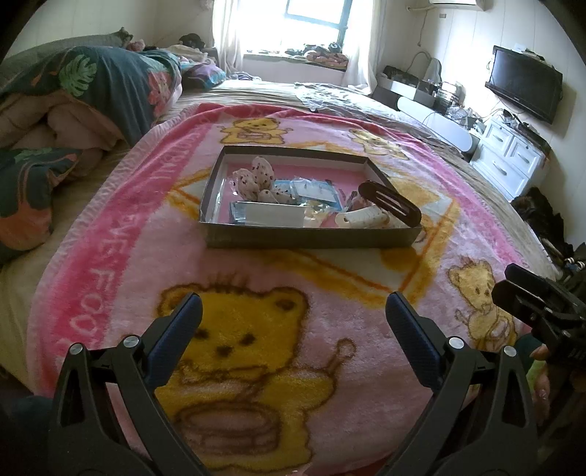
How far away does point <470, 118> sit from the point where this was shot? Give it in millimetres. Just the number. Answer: 1353
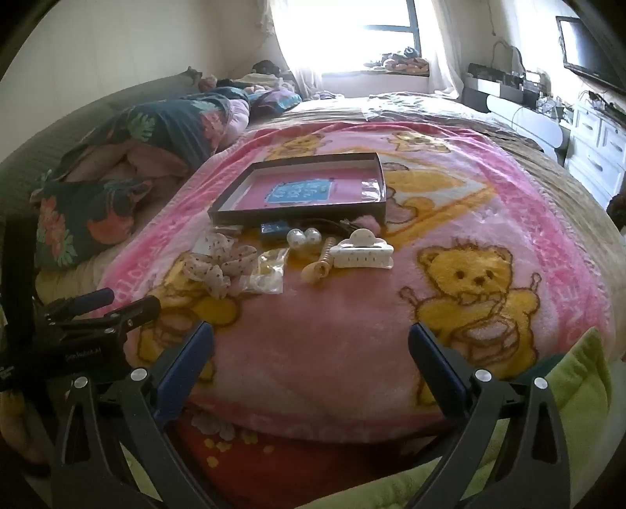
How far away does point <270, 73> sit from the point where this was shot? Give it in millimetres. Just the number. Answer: 2175
